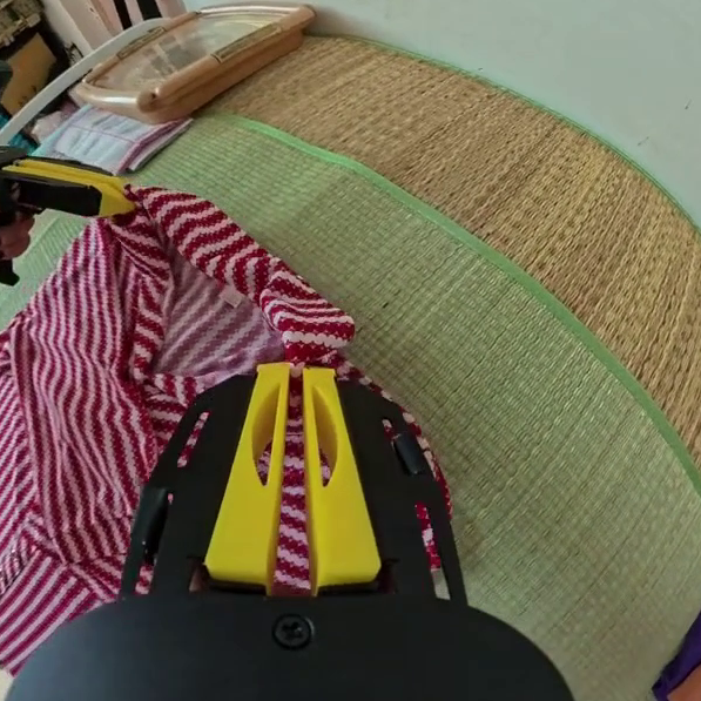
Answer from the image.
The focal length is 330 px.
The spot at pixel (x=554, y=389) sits 23cm from the camera.
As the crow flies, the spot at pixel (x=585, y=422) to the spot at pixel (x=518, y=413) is 6cm.
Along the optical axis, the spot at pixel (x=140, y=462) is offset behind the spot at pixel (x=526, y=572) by 3cm.
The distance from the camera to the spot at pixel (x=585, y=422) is 22cm.
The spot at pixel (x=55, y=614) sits 18cm from the camera.
